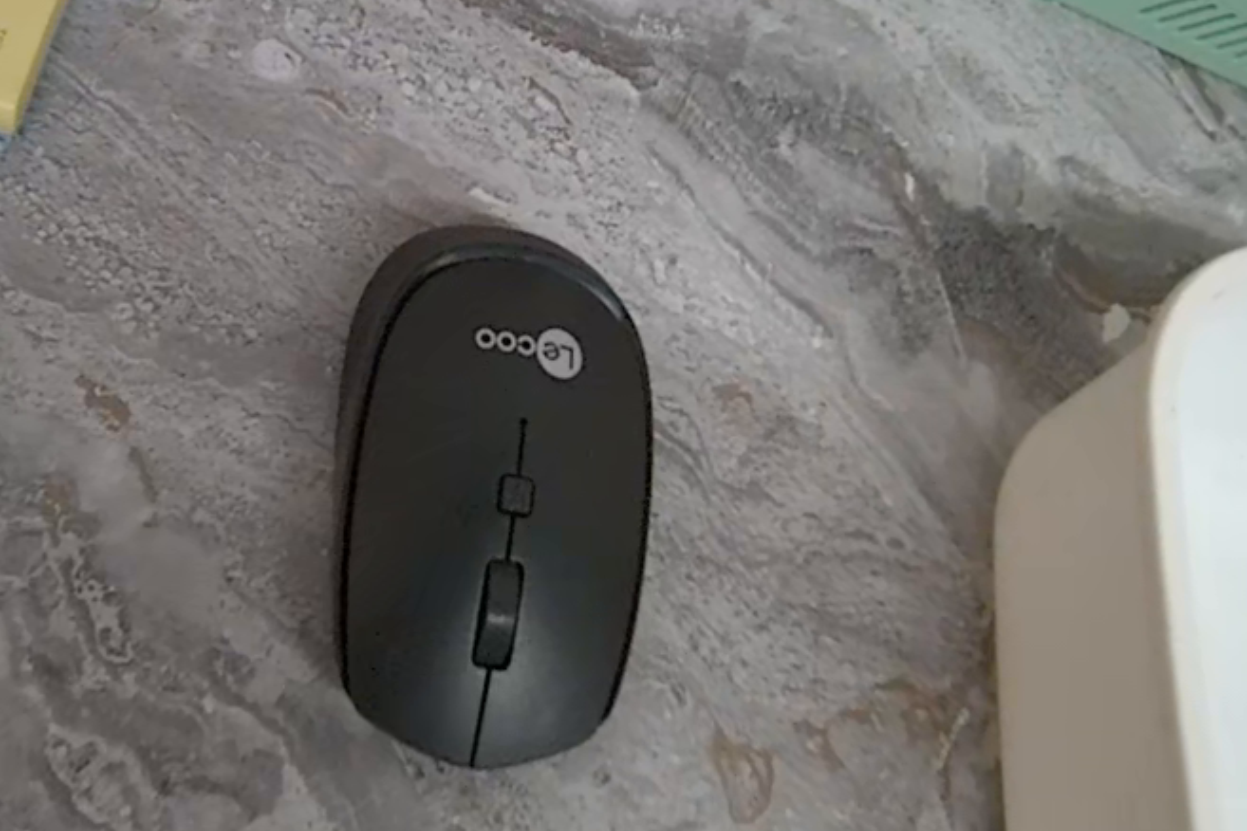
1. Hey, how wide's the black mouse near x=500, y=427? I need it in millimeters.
55 mm
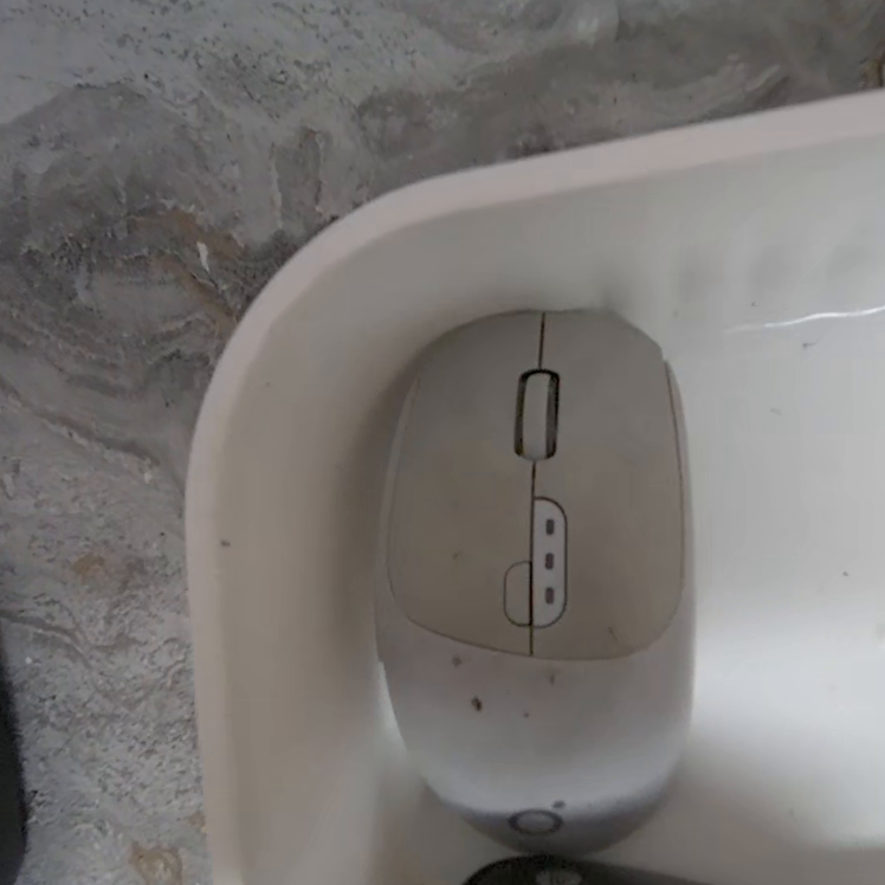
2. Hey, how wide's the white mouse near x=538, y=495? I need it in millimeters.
59 mm
